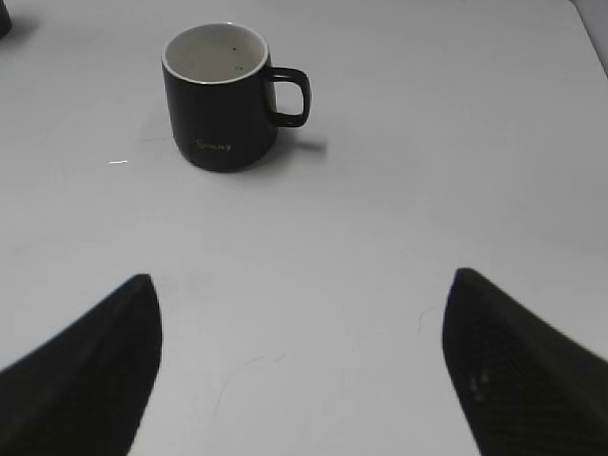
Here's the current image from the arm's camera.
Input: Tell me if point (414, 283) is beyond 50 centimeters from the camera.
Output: No.
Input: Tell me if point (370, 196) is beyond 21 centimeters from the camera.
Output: Yes.
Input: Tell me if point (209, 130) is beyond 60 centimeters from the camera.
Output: No.
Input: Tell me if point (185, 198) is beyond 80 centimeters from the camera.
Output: No.
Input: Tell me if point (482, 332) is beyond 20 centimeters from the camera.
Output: No.
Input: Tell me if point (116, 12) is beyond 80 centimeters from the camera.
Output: No.
